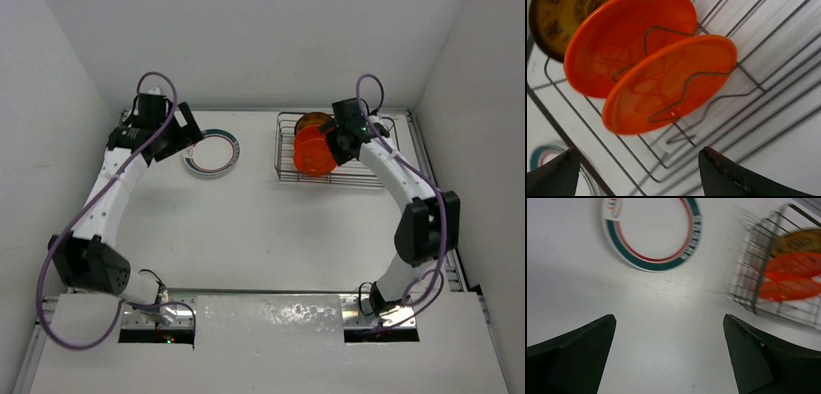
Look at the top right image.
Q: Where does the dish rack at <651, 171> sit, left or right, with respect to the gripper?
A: Right
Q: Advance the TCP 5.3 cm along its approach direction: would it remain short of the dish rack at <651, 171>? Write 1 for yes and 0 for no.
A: 1
